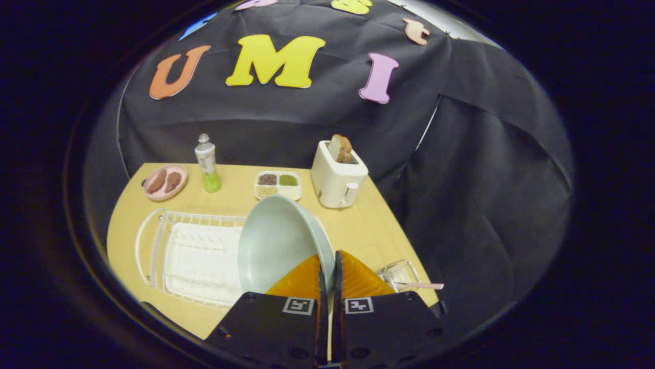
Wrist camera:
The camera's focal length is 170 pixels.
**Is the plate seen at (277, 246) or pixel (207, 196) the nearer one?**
The plate seen at (277, 246).

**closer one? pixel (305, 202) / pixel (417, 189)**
Pixel (305, 202).

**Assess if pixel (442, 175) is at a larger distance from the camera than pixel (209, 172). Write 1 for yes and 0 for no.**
1

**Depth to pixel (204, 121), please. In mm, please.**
Around 460 mm.

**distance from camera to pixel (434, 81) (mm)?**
Around 588 mm.

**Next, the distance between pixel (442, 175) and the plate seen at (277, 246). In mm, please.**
Around 825 mm.

